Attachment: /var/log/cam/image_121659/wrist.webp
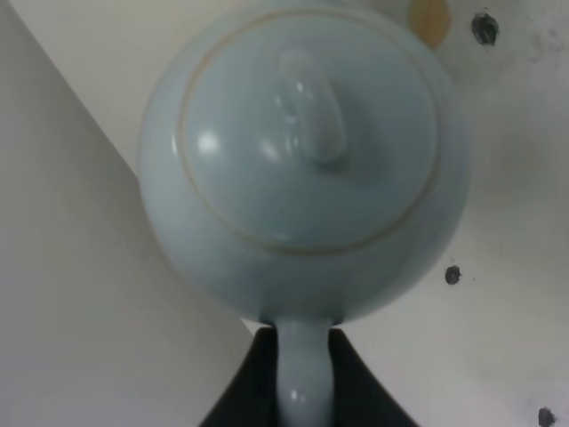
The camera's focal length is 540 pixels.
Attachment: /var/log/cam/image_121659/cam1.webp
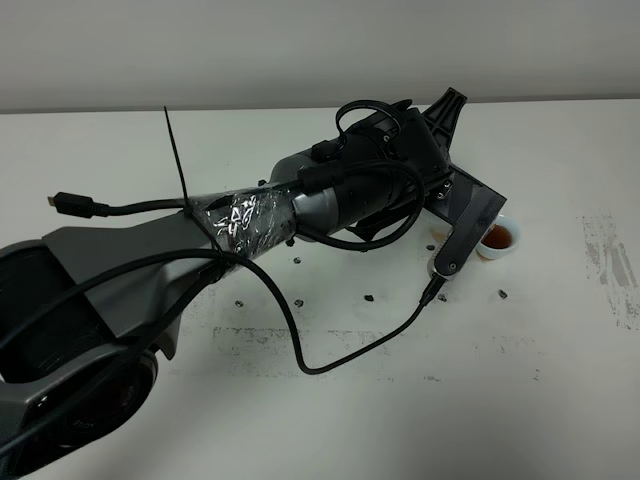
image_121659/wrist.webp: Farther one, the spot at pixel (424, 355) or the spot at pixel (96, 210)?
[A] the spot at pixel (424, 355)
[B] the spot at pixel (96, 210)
B
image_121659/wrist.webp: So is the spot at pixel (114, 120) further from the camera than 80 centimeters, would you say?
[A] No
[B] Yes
A
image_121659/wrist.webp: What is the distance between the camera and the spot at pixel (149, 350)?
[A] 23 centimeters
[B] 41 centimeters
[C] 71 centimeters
B
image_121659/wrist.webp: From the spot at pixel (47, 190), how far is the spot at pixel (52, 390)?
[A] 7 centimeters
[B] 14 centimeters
B
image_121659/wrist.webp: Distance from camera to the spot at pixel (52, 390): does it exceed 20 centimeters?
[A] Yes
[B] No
A
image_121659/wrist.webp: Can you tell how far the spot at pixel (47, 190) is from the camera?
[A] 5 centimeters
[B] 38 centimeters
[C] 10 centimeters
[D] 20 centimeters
B
